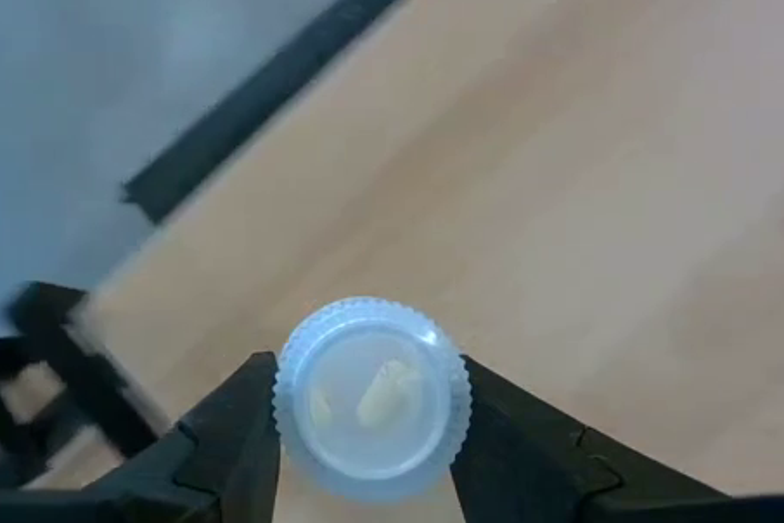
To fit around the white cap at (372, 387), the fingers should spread 31 millimetres.
